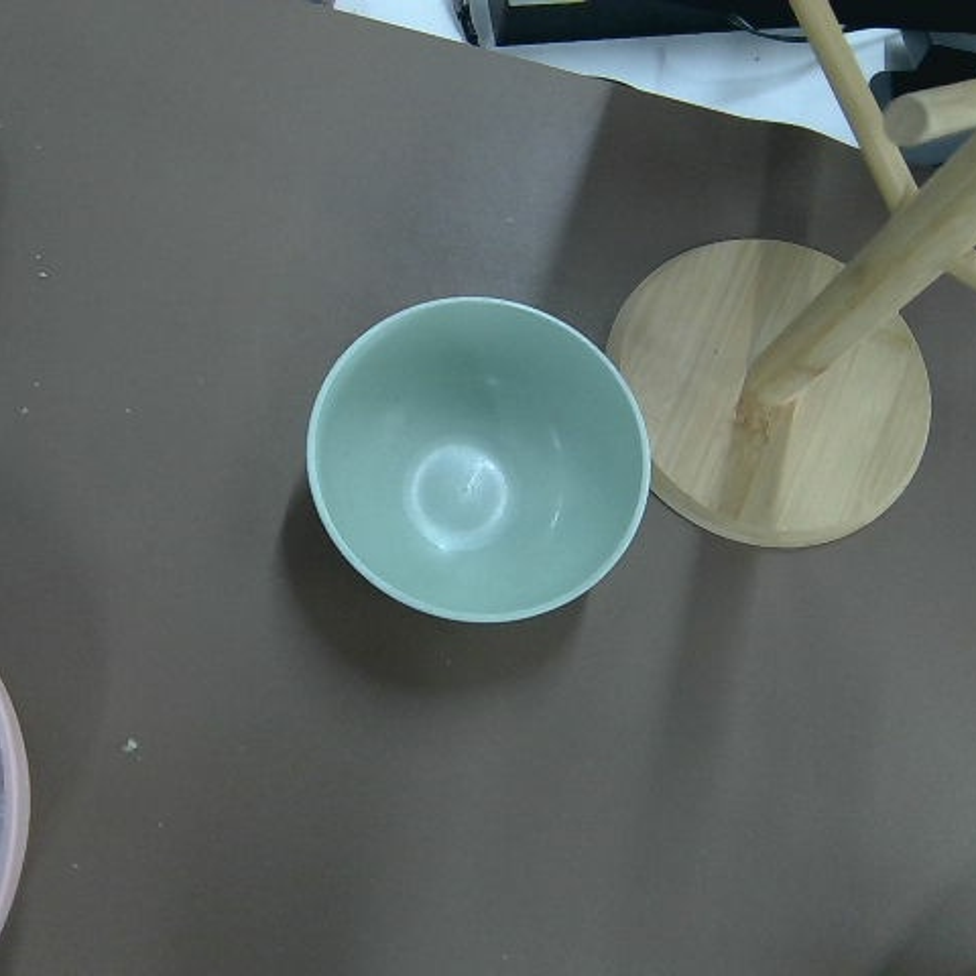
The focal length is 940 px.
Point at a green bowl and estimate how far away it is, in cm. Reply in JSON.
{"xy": [478, 442], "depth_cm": 41.7}
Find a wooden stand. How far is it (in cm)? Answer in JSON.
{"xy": [767, 356], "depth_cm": 40.7}
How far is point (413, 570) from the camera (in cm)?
38.4
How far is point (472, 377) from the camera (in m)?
0.409
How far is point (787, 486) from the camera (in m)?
0.416
